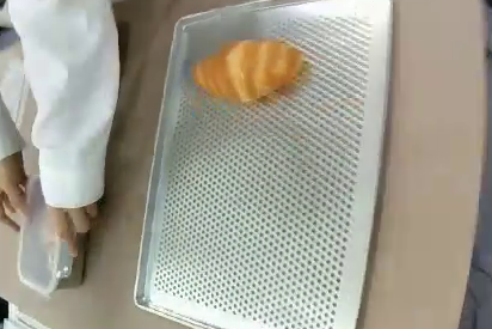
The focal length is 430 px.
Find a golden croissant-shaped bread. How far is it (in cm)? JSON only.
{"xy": [247, 69], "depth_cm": 44.8}
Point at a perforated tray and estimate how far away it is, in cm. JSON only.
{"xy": [258, 224], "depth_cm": 47.7}
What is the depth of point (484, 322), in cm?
103.4
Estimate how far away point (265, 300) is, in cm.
46.4
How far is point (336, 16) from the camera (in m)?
0.428
